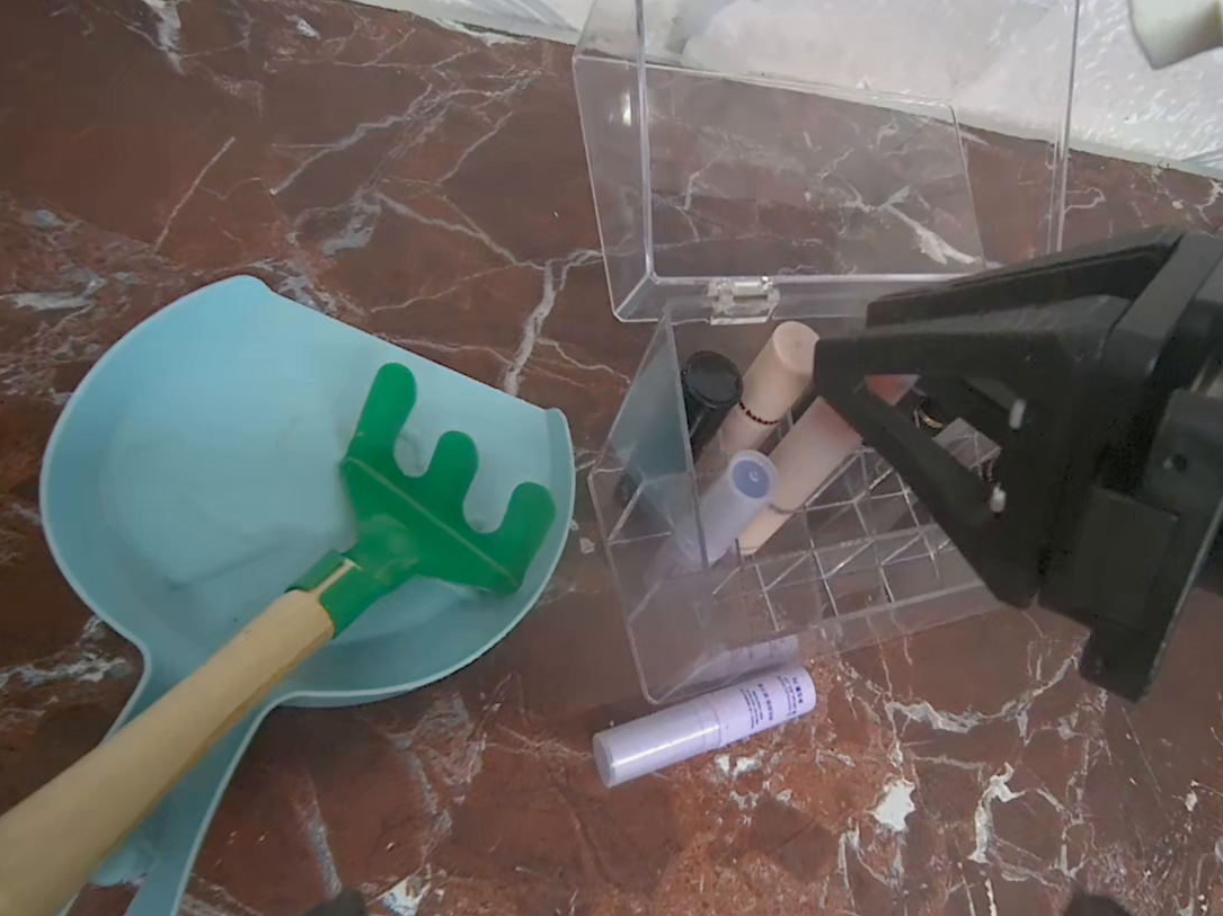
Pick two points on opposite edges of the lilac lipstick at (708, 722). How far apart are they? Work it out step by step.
Actual span ≈ 8.2 cm
Endpoints: (596, 762), (814, 686)
Apparent span = √((814 − 596)² + (762 − 686)²) = 231 px
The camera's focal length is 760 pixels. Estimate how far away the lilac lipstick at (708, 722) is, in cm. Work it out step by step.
Depth = focal length × actual span / apparent span = 760 × 8.2 / 231 = 27.0 cm
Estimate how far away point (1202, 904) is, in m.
0.322
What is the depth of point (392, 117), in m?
0.332
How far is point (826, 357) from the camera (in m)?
0.209
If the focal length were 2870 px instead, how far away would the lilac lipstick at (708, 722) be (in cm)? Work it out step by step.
Depth = focal length × actual span / apparent span = 2870 × 8.2 / 231 = 101.9 cm
